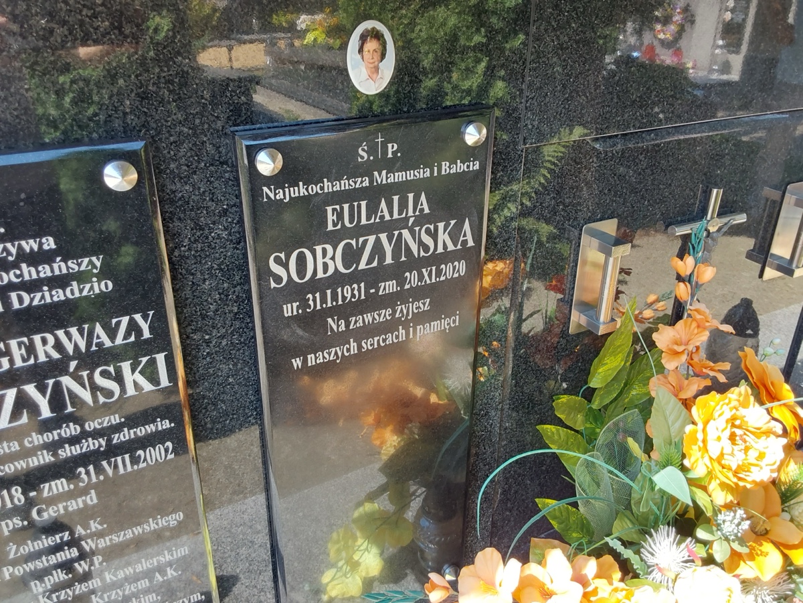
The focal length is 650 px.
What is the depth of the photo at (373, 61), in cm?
79.2
